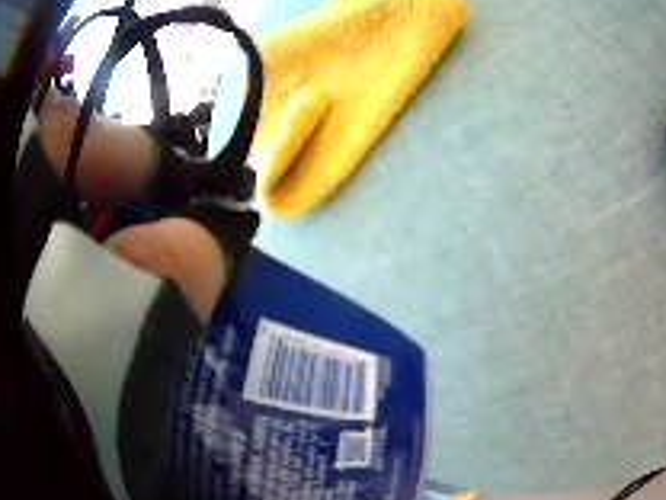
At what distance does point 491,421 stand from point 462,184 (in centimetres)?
15.4

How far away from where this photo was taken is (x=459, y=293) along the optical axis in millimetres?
135

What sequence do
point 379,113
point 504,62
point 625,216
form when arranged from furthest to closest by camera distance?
1. point 379,113
2. point 504,62
3. point 625,216

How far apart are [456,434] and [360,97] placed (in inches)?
9.86

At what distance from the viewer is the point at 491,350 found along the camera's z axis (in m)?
0.123

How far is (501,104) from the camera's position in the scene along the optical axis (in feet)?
0.330

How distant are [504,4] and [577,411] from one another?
0.251 meters

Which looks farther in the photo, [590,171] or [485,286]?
[485,286]

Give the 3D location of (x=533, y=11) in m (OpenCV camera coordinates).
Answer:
(0.099, -0.134, 0.071)

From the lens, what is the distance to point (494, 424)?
125 mm

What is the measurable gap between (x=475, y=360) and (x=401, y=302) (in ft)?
0.198

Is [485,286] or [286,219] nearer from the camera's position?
[485,286]

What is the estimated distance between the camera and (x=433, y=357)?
154 mm

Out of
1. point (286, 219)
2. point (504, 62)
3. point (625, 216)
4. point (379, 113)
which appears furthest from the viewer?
point (286, 219)

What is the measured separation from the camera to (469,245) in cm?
12.7

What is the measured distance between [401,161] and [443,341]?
0.117 metres

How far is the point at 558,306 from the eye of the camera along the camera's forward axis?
9.2cm

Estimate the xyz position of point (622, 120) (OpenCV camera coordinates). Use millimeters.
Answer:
(123, -55, 53)

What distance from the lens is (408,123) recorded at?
149 mm

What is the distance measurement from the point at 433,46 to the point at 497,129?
64mm

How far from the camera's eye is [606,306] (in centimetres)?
7.2

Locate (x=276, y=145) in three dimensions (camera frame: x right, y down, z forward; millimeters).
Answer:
(-49, -79, 201)
